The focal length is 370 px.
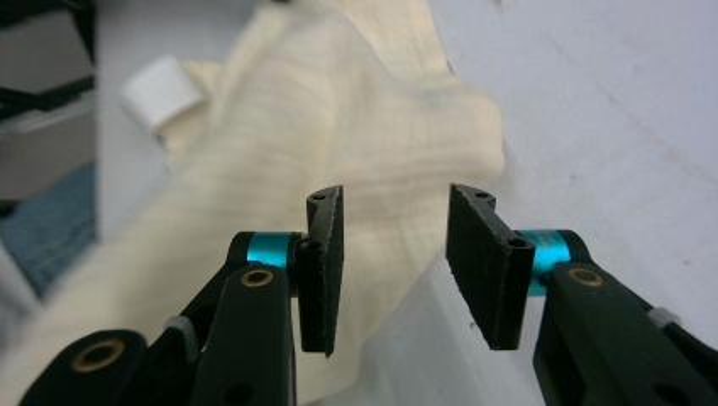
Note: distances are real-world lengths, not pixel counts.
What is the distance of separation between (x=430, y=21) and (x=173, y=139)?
0.553 feet

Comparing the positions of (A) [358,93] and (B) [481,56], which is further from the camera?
(B) [481,56]

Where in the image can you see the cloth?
(364, 110)

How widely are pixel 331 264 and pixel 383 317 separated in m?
0.076

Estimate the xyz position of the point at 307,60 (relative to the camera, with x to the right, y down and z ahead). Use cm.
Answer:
(-2.6, -7.3, 18.8)

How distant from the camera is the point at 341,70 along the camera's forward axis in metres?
0.185

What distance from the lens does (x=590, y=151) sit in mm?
164

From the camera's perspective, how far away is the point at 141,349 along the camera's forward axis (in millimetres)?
54

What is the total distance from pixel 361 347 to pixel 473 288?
0.233ft

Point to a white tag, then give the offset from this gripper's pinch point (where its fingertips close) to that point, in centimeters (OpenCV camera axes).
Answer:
(160, 88), offset (-12.7, -7.4, 10.5)

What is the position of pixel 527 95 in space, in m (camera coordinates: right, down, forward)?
(0.085, -0.054, 0.185)

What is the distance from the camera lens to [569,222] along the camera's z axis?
15.0 centimetres

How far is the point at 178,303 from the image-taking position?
0.166 meters

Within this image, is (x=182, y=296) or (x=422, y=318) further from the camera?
(x=182, y=296)

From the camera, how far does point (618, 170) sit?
158 mm

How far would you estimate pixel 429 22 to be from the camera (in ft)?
0.729

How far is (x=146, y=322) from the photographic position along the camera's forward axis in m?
0.161

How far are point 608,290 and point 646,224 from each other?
0.108m

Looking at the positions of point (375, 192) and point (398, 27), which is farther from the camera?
point (398, 27)
